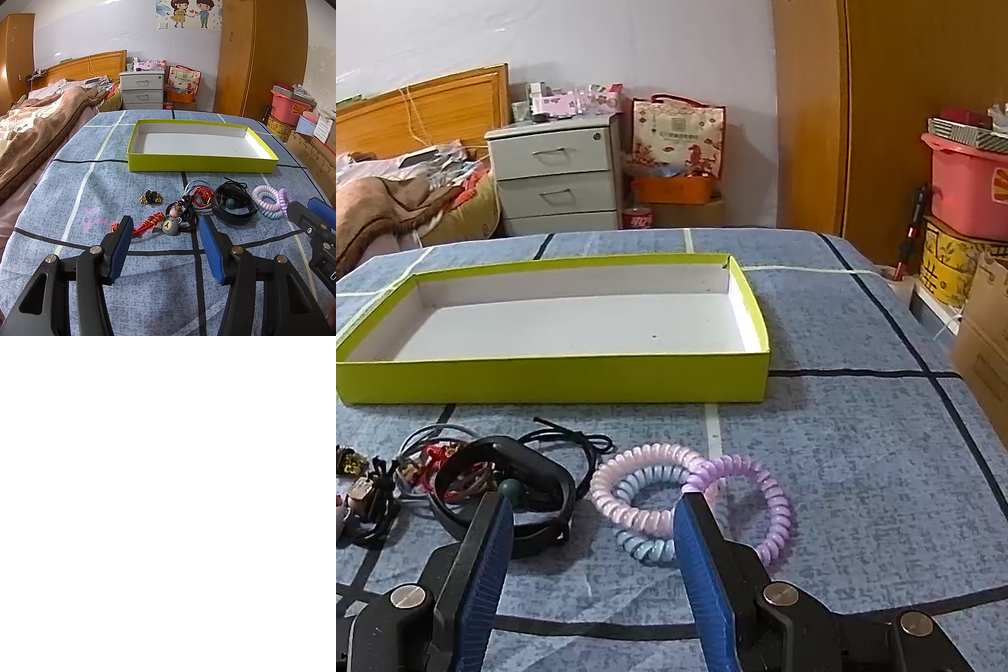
Q: Checking: how far is the shallow yellow-green box at 548,382 from my camera right now?
[A] 3.0 in [B] 4.4 in [C] 9.9 in [D] 6.6 in
A: C
Q: Checking: how far is the spot at 932,280 from my camera right now?
[A] 119.0 in [B] 203.5 in [C] 69.6 in [D] 40.7 in
A: D
Q: Checking: how far is the spot at 574,339 from my camera right now?
[A] 5.8 in [B] 12.7 in
A: B
